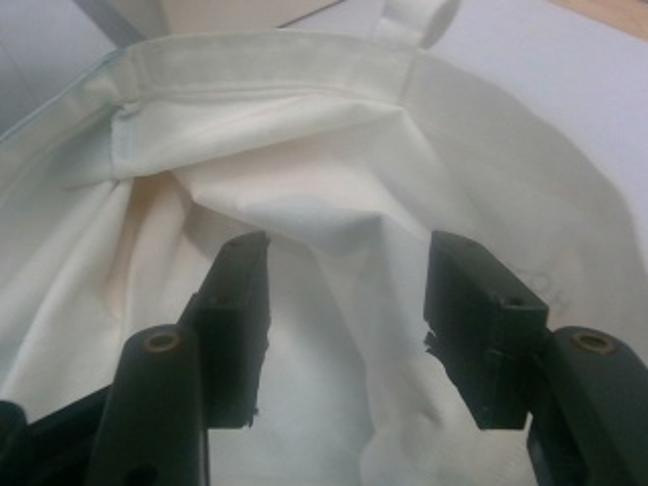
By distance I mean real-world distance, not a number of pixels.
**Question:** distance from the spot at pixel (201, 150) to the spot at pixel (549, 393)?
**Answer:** 17.2 cm.

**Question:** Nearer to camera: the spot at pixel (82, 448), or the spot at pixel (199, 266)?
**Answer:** The spot at pixel (82, 448).

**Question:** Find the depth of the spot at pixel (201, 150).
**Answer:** 19.9 cm.

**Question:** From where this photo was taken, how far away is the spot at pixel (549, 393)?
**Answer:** 6.6 cm.

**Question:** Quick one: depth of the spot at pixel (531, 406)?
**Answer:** 7.1 cm.

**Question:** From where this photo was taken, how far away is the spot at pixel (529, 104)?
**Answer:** 30.3 cm.

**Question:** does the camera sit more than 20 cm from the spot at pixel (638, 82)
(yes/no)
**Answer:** Yes.

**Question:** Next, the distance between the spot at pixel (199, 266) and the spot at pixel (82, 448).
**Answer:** 15.1 cm.

